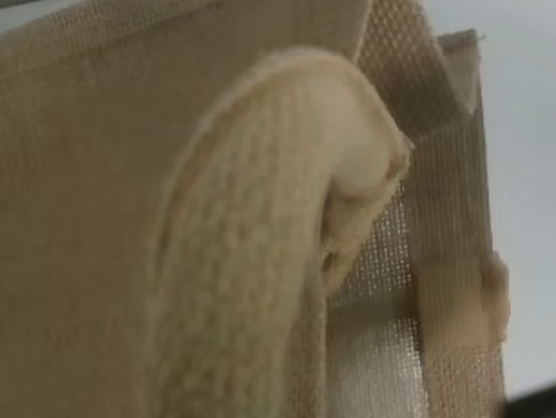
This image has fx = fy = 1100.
Input: I'm checking: the spot at (64, 221) further than 0.6m from the camera?
Output: no
Input: How far is the spot at (86, 26) from where the picture was taken? Tell me briefly.
Output: The spot at (86, 26) sits about 0.429m away.
Input: In this picture, how far from the camera is the spot at (100, 105)? Tell me briefly.
Output: Maybe 0.429m.
Input: Compute the norm of the vector from the spot at (71, 272) to the spot at (158, 67). Tell me briefly.
Output: Straight line: 0.087m.
Input: Estimate depth: the spot at (71, 272). Tell me briefly.
Output: Maybe 0.431m.
